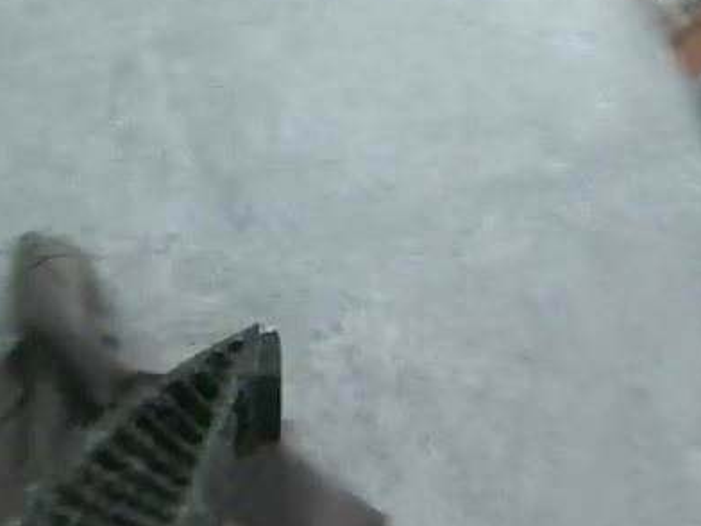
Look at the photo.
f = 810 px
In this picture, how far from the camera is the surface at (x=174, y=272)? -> 35.4 cm
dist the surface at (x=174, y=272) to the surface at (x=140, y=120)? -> 7.7 cm
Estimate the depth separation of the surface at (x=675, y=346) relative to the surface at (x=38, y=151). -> 6.0 cm
